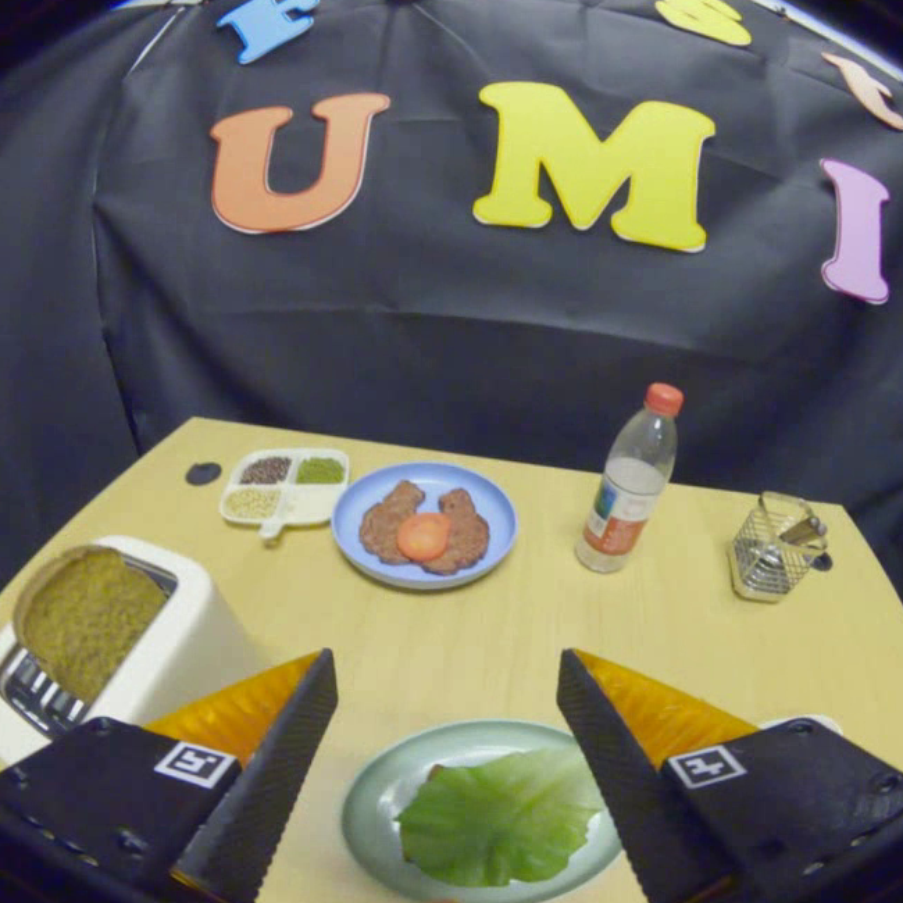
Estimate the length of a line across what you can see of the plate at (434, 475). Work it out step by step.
Actual span ≈ 20.5 cm
Opposite edges: (332, 526), (517, 526)
Apparent span = 517 - 332 = 185 px
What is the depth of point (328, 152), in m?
0.51
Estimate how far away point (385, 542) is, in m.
0.46
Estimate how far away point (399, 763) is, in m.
0.25
